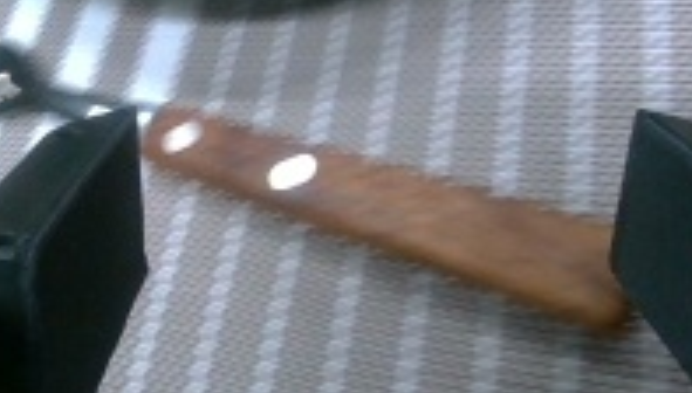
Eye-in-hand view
Question: From where the camera sits, does the spot at <627, 310> lie nearer than the spot at <251, 212>?
1. No 2. Yes
Answer: 2. Yes

Question: Compute the depth of the spot at <279, 64> in camera coordinates.
1. 0.166 m 2. 0.096 m 3. 0.056 m 4. 0.032 m
Answer: 1. 0.166 m

Question: So how far away from us is the spot at <159, 40> in this picture?
1. 0.098 m 2. 0.179 m 3. 0.054 m 4. 0.327 m
Answer: 2. 0.179 m

Question: how far apart the spot at <360, 314> and the spot at <500, 173>
1. 0.036 m 2. 0.017 m 3. 0.008 m 4. 0.004 m
Answer: 1. 0.036 m

Question: camera distance: the spot at <47, 377> less than the spot at <360, 314>?
1. Yes 2. No
Answer: 1. Yes

Question: What's the z-distance of the spot at <500, 173> from the camera?
1. 0.143 m 2. 0.293 m
Answer: 1. 0.143 m

